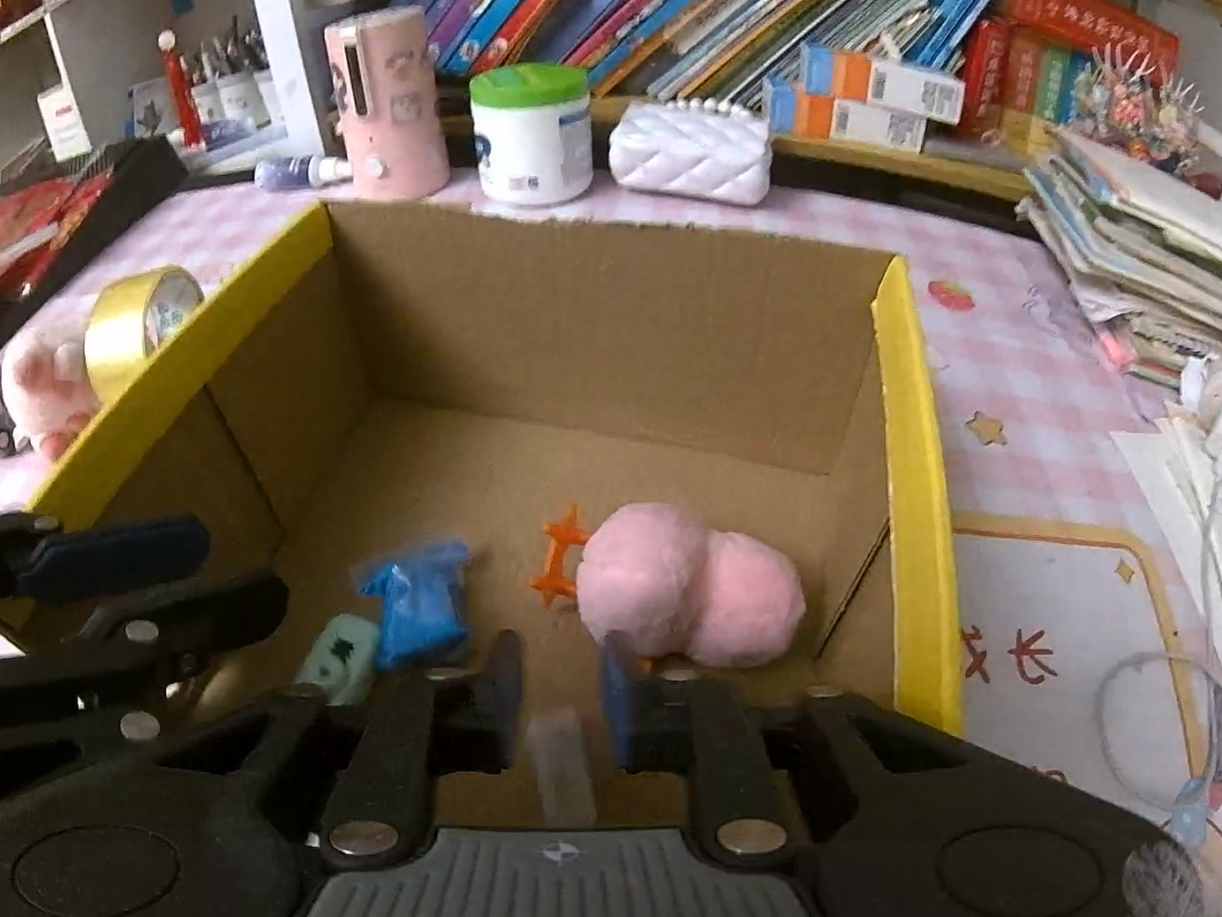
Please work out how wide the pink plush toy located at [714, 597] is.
My estimate is 4.4 cm.
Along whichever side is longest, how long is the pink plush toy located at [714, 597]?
Maybe 7.6 cm.
